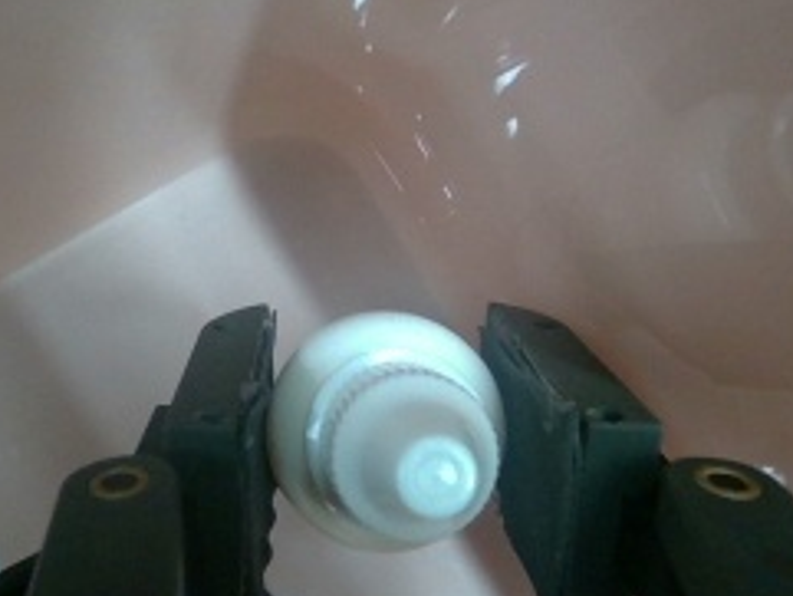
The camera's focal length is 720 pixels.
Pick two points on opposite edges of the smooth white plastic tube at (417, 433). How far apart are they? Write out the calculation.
Physical size ~ 2.6 cm
Endpoints: (271, 433), (501, 433)
Apparent size = 501 - 271 = 230 px
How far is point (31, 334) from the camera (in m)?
0.14
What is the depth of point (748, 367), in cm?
15.0
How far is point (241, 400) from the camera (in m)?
0.08
